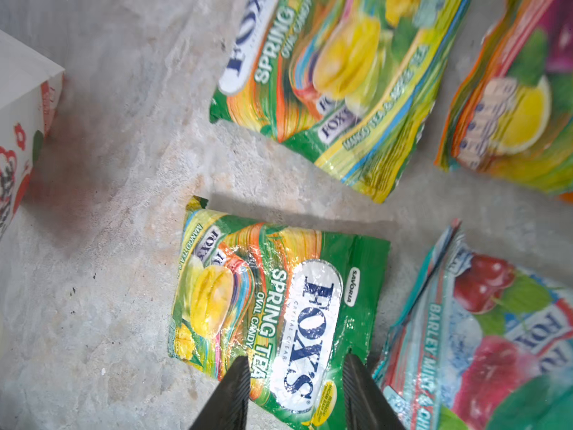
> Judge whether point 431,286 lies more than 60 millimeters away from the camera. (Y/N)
Y
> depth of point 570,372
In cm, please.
The depth is 9.5 centimeters.
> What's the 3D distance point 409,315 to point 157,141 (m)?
approx 0.266 meters
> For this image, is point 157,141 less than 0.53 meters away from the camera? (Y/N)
Y
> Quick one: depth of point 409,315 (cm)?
It's roughly 12.5 centimeters from the lens.
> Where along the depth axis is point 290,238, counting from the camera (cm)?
The depth is 15.6 centimeters.
